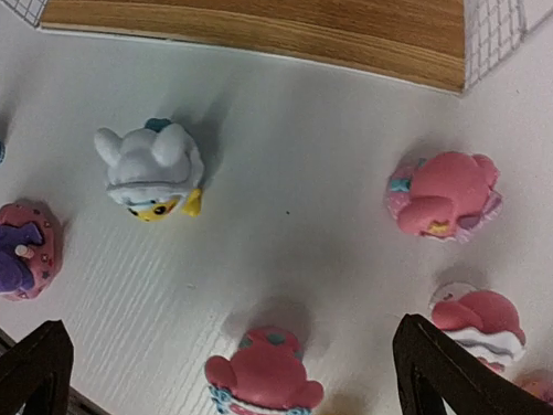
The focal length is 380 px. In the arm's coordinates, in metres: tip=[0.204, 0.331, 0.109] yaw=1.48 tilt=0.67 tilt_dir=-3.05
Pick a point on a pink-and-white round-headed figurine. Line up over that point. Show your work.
Pink-and-white round-headed figurine: pixel (262, 382)
Spot straight below the gripper: (261, 286)
Gap right in the picture ≈ 0.003 m
Gap up in the picture ≈ -0.037 m
Picture right, in the arm's axes = (cos(yaw), sin(yaw)) = (cos(1.48), sin(1.48)) = (0.091, 0.996)
Picture up, in the arm's axes = (-sin(yaw), cos(yaw)) = (-0.996, 0.091)
Move = gap right * picture right + gap up * picture up = 0.003 * (0.091, 0.996) + (-0.037) * (-0.996, 0.091) = (0.037, 0.000) m
Target = tip + move = (0.204, 0.331) + (0.037, 0.000) = (0.241, 0.331) m
Distance to move = sqrt(0.037^2 + 0.000^2) = 0.037 m
Lined up to begin with (within 0.02 m)? 0.037 >= 0.02, so no
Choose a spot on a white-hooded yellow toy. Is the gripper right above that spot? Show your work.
White-hooded yellow toy: pixel (155, 163)
Spot straight below the gripper: (261, 286)
Gap right in the picture ≈ -0.040 m
Gap up in the picture ≈ 0.061 m
Picture right, in the arm's axes = (cos(yaw), sin(yaw)) = (cos(1.48), sin(1.48)) = (0.091, 0.996)
Picture up, in the arm's axes = (-sin(yaw), cos(yaw)) = (-0.996, 0.091)
Move = gap right * picture right + gap up * picture up = -0.040 * (0.091, 0.996) + 0.061 * (-0.996, 0.091) = (-0.064, -0.034) m
Target = tip + move = (0.204, 0.331) + (-0.064, -0.034) = (0.140, 0.297) m
Distance to move = sqrt((-0.064)^2 + (-0.034)^2) = 0.072 m
Lined up (within 0.02 m)? 0.072 >= 0.02, so no
